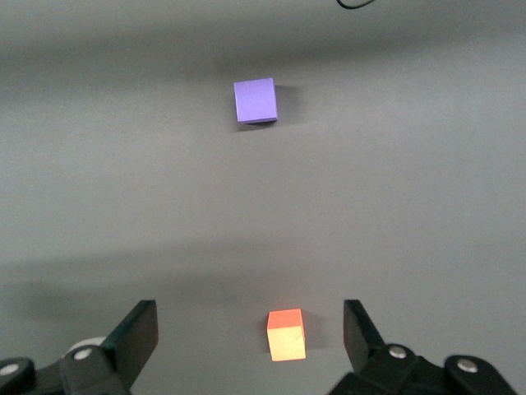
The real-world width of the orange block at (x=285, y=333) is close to 6.2 centimeters.
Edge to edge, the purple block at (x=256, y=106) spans 6.2 centimeters.
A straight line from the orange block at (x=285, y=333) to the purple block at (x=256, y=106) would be 38.6 centimeters long.
